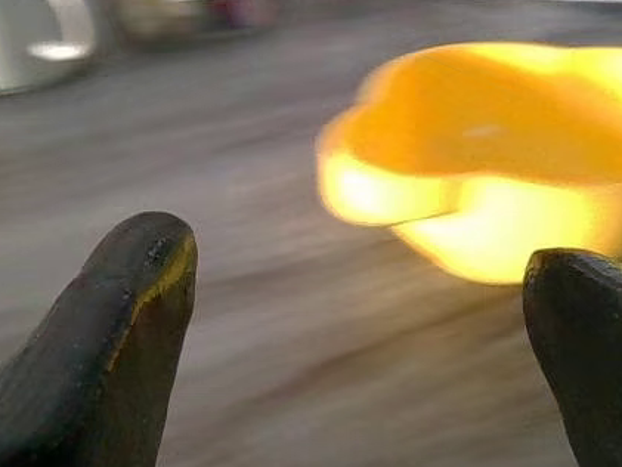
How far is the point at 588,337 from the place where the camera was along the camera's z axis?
8.0cm

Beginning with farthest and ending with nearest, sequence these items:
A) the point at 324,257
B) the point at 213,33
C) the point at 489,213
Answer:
1. the point at 213,33
2. the point at 324,257
3. the point at 489,213

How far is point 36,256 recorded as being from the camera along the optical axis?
0.704 feet

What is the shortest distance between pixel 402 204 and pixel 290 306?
0.054 metres

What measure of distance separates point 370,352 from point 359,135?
6.6 centimetres

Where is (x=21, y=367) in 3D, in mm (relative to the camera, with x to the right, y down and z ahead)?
(-30, 14, 64)

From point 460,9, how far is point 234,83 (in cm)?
18.7

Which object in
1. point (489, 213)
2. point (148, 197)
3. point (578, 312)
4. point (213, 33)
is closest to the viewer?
point (578, 312)

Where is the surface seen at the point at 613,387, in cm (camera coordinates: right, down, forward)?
(3.8, 1.9, 7.4)

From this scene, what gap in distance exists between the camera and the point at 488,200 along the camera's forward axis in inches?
6.09

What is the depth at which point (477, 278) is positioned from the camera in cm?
19.0

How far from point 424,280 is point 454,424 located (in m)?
0.054

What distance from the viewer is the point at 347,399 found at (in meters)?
0.164

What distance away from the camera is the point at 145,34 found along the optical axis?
36.0cm

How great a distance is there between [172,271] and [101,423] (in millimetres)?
28

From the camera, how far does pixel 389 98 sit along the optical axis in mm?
207

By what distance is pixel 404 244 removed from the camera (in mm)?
212

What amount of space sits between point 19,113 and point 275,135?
0.134 meters

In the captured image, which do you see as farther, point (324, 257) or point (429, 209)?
point (324, 257)

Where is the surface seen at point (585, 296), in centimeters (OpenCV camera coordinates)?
(3.8, 0.9, 8.2)

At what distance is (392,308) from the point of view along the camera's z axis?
0.190m

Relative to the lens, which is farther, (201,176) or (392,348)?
(201,176)

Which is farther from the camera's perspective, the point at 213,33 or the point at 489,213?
the point at 213,33
